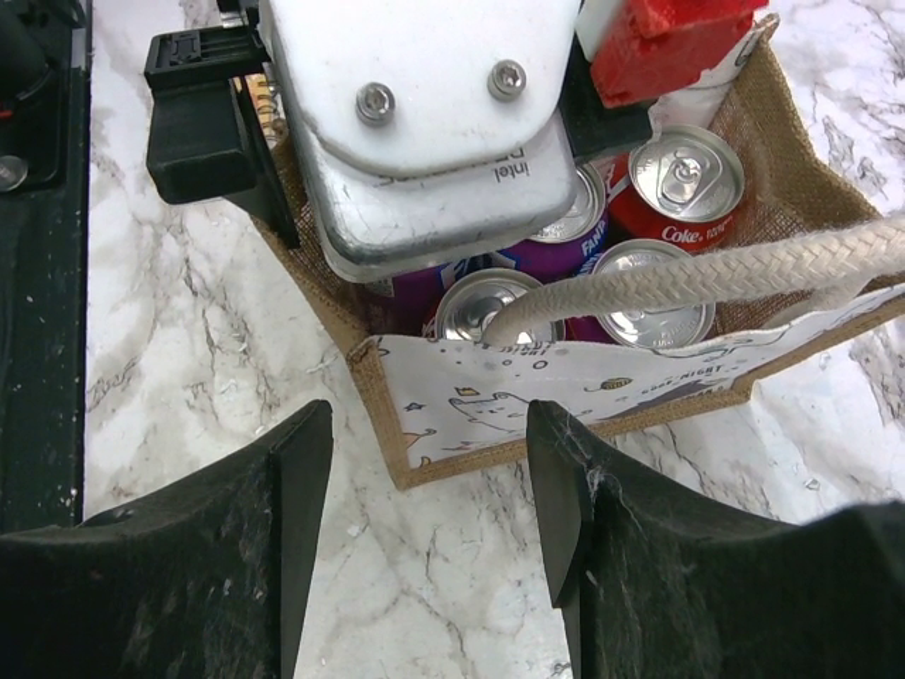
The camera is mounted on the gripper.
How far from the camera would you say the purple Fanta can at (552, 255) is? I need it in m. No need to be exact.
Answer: around 0.25m
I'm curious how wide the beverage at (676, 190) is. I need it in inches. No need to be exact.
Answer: around 2in
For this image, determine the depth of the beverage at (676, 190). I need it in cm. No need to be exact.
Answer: around 25cm
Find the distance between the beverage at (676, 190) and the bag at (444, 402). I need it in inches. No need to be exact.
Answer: around 6in
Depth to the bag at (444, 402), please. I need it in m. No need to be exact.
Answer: around 0.21m
